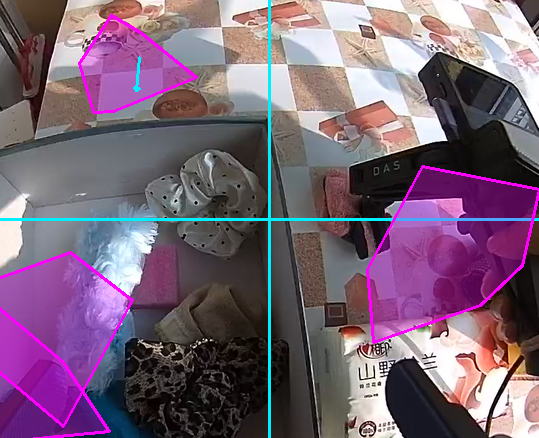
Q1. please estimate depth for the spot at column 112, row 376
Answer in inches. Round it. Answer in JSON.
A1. {"value_in": 8}

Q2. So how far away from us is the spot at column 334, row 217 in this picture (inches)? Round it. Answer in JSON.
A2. {"value_in": 13}

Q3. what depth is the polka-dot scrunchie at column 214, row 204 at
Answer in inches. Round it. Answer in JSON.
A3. {"value_in": 12}

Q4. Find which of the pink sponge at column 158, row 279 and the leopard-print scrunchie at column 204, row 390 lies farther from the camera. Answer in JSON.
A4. {"value": "pink sponge"}

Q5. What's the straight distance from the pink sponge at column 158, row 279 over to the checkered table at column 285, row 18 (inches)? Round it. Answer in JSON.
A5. {"value_in": 14}

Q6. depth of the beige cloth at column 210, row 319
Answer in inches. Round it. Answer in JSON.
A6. {"value_in": 10}

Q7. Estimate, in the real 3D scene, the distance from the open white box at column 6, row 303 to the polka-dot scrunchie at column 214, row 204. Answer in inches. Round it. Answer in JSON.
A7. {"value_in": 7}

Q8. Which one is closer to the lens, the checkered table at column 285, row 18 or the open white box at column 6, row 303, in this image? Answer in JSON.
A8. {"value": "open white box"}

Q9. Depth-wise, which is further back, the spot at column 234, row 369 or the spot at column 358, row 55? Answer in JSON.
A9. {"value": "spot at column 358, row 55"}

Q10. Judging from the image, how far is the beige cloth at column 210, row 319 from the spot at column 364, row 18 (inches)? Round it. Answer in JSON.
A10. {"value_in": 17}

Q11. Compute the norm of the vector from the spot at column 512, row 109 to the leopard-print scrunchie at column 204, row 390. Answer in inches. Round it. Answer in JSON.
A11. {"value_in": 11}

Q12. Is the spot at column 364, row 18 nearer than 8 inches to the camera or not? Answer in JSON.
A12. {"value": false}

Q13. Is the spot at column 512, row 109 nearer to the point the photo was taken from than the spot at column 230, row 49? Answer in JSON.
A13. {"value": true}

